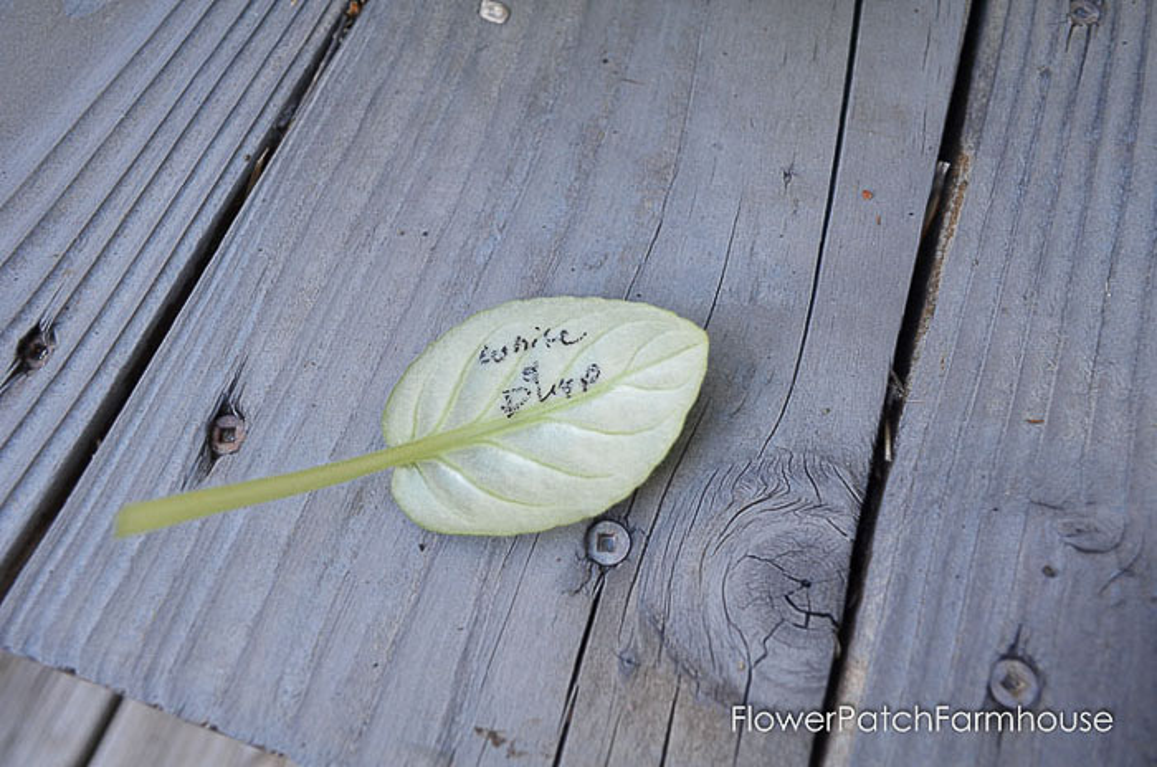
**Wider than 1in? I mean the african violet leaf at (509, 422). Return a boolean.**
true

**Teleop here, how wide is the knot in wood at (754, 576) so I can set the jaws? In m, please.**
roughly 0.038m

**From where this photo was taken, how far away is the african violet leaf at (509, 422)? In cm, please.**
roughly 24.4cm

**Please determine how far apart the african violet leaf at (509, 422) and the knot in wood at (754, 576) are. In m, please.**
roughly 0.055m

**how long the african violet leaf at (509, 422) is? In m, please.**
roughly 0.114m

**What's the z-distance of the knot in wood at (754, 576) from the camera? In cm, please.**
roughly 24.7cm

